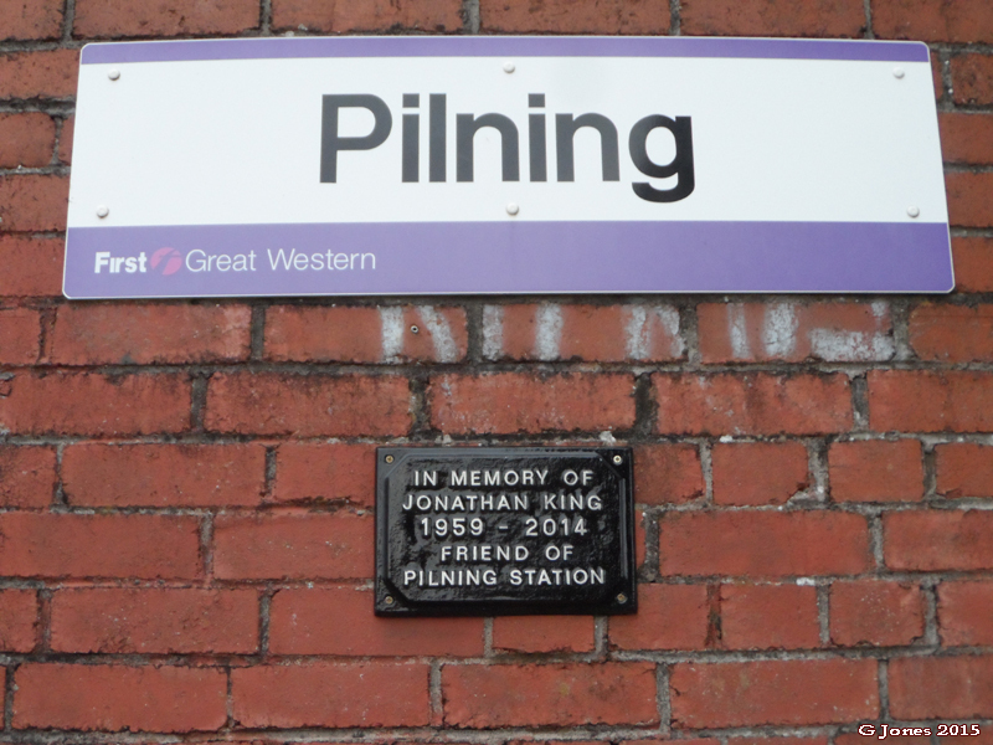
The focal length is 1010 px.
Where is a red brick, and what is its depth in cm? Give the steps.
Location: (549, 694)
Edges: (442, 694), (653, 692)
Size in pixels = √((653 − 442)² + (694 − 692)²) = 211 px
Actual size ≈ 21.6 cm
Distance = focal length × actual size ÷ size in pixels = 1010 × 21.6 ÷ 211 = 103.4 cm
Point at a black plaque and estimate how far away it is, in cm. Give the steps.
Location: (503, 532)
Edges: (376, 532), (632, 532)
Size in pixels = 632 − 376 = 256 px
Actual size ≈ 26.5 cm
Distance = focal length × actual size ÷ size in pixels = 1010 × 26.5 ÷ 256 = 104.6 cm
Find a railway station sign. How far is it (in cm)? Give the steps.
Location: (505, 167)
Edges: (77, 167), (940, 167)
Size in pixels = 940 − 77 = 863 px
Actual size ≈ 93.5 cm
Distance = focal length × actual size ÷ size in pixels = 1010 × 93.5 ÷ 863 = 109.4 cm
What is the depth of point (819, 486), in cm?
107.1
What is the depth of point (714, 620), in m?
1.05
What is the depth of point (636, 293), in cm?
109.2
